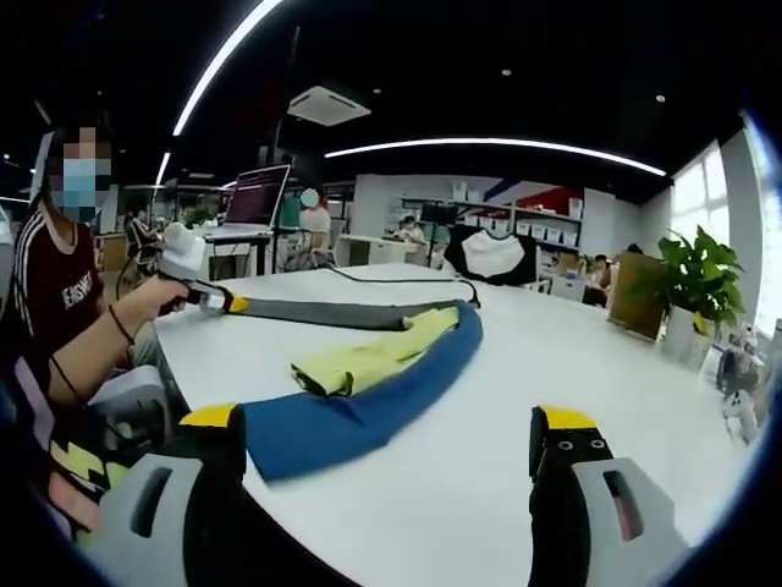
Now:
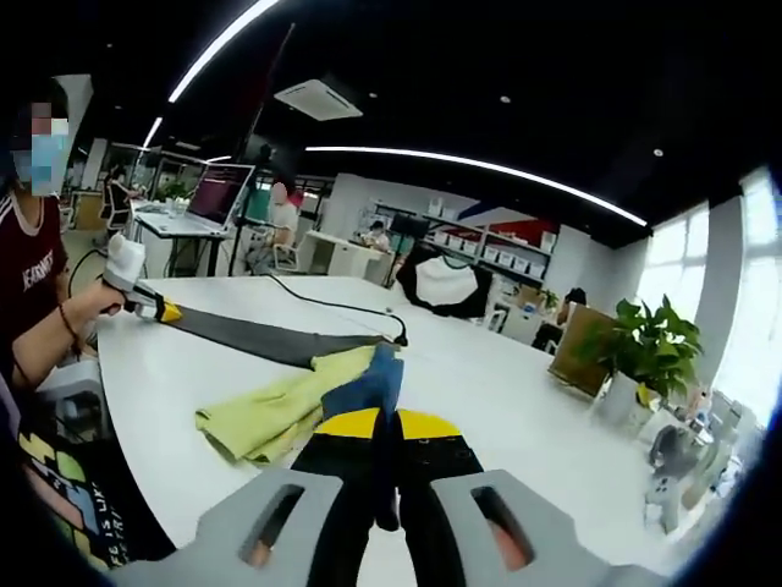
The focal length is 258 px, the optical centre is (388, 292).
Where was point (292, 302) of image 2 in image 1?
[355, 286]
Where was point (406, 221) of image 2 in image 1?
[435, 210]
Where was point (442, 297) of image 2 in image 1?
[494, 268]
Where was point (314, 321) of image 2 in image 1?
[386, 296]
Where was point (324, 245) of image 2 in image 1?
[358, 245]
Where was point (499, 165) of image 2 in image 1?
[512, 139]
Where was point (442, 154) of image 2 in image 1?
[456, 138]
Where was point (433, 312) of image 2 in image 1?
[488, 283]
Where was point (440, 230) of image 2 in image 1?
[469, 214]
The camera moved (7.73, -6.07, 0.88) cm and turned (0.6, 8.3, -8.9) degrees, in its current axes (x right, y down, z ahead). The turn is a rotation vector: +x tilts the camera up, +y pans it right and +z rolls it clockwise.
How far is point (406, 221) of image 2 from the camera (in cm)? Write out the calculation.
In image 1: (435, 210)
Lens distortion: small
Without the rotation = (435, 210) rotated by (-0.6, -8.3, 8.9) degrees = (409, 220)
Disparity in x = 409 − 406 = 3 px, too small to triangulate
Depth by eye ≈ 406.3 cm
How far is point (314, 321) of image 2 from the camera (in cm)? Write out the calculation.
In image 1: (386, 296)
Lens distortion: small
Without the rotation = (386, 296) rotated by (-0.6, -8.3, 8.9) degrees = (348, 295)
Disparity in x = 348 − 314 = 34 px
Pixels from centre = 348 − 388 = -40 px
Depth = (focal length × move right − pixels from centre × move ahead) / disparity = (258 × 7.73 − (-40) × 0.88) / 34 = (1994.34 − (-35.2)) / 34 = 2029.54 / 34 = 59.7 cm
